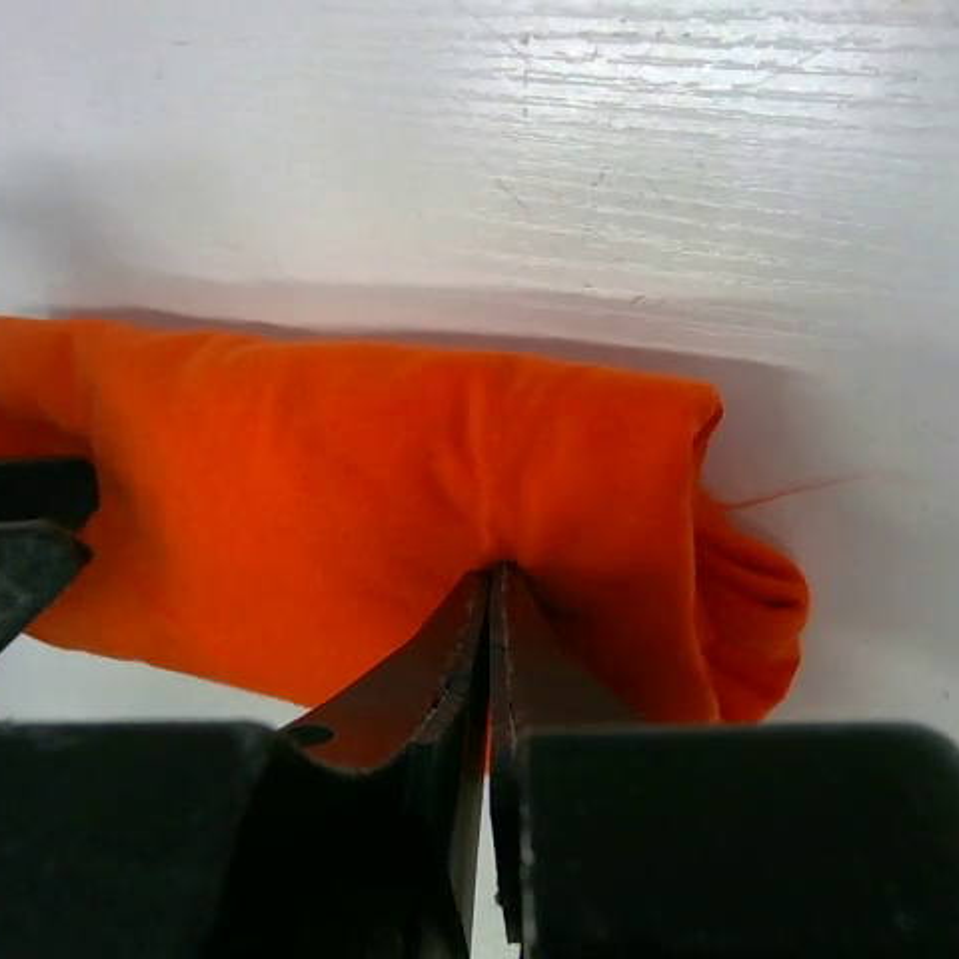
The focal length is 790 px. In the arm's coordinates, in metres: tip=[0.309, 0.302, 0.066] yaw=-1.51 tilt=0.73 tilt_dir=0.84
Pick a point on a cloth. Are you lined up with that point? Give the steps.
Cloth: pixel (358, 500)
Spot straight below the gripper: (580, 522)
Offset right in the image: about -0.027 m
Offset up in the image: about 0.015 m
Image right, in the arm's axes = (cos(yaw), sin(yaw)) = (cos(-1.51), sin(-1.51)) = (0.061, -0.998)
Image up, in the arm's axes = (-sin(yaw), cos(yaw)) = (0.998, 0.061)
Move = offset right * image right + offset up * image up = -0.027 * (0.061, -0.998) + 0.015 * (0.998, 0.061) = (0.013, 0.028) m
Target = tip + move = (0.309, 0.302) + (0.013, 0.028) = (0.322, 0.330) m
Distance to move = sqrt(0.013^2 + 0.028^2) = 0.031 m
Lined up (within 0.02 m)? 0.031 >= 0.02, so no
